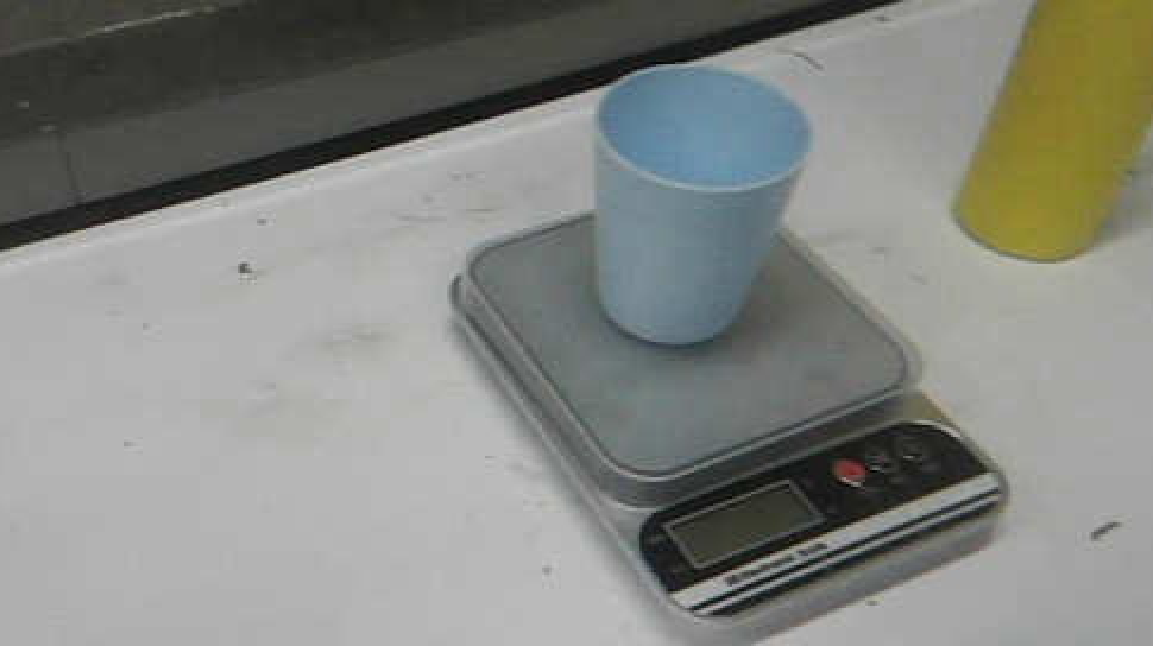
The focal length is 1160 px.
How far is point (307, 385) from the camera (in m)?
0.494
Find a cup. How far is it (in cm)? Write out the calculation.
Pixel: (700, 146)
Opposite edges: (694, 339), (706, 66)
Size in the image = √((706 - 694)² + (339 - 66)²) = 273 px
True size ≈ 9.9 cm
Depth = focal length · true size / size in the image = 1160 · 9.9 / 273 = 42.1 cm
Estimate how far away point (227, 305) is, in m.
0.526
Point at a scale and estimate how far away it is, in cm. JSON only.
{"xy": [769, 466], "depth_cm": 43.5}
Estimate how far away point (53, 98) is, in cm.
50.6
